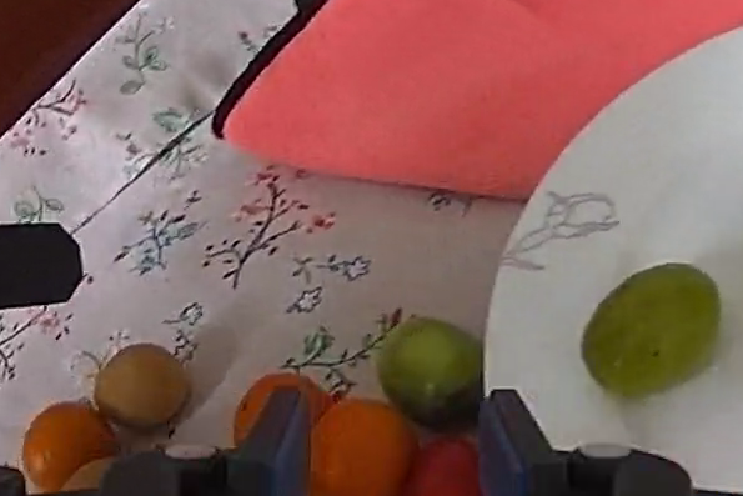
The real-world distance between the green fruit at (651, 335) and the flowered cloth at (249, 267) is approximately 6 inches.
The flowered cloth at (249, 267) appears at a camera distance of 13 inches.
